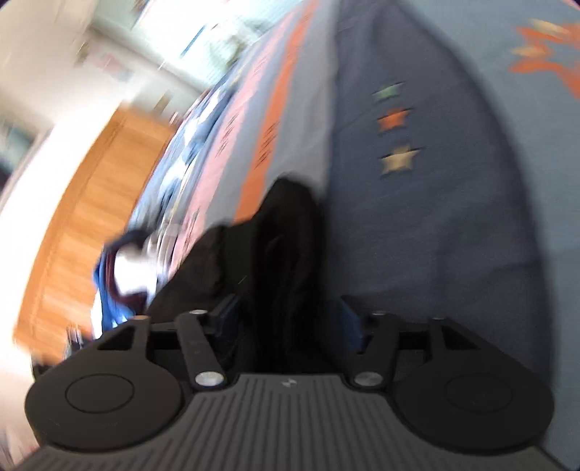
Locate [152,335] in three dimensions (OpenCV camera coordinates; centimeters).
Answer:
(-4.5, 3.2, 7.5)

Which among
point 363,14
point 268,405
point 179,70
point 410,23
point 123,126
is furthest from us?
point 179,70

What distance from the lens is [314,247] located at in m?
0.156

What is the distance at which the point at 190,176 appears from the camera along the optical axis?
77.2 centimetres

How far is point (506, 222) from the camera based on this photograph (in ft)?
0.356

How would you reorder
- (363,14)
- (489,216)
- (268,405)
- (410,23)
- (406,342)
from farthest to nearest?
1. (363,14)
2. (410,23)
3. (489,216)
4. (406,342)
5. (268,405)

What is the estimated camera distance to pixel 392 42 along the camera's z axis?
0.824 ft

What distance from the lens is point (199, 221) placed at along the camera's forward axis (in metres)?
0.507

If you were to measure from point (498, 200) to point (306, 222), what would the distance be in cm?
11.5

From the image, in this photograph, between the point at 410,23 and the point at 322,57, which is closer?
the point at 410,23

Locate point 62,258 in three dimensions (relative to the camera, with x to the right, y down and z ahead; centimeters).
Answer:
(-130.4, 13.2, 113.4)

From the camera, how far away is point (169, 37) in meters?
1.709

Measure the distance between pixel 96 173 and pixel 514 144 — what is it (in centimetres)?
193.5

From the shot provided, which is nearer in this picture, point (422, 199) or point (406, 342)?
point (406, 342)

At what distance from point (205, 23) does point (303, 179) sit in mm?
2287

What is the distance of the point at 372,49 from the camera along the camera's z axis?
0.924 feet

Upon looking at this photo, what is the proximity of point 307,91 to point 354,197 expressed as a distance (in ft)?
0.814

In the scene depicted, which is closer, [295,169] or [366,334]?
[366,334]

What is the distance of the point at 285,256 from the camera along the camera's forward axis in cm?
16.2

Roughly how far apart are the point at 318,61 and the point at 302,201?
14.32 inches

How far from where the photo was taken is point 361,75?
27.4 cm

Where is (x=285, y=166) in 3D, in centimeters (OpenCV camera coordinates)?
(-0.7, -8.4, 32.3)

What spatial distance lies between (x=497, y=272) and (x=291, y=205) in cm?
12.7
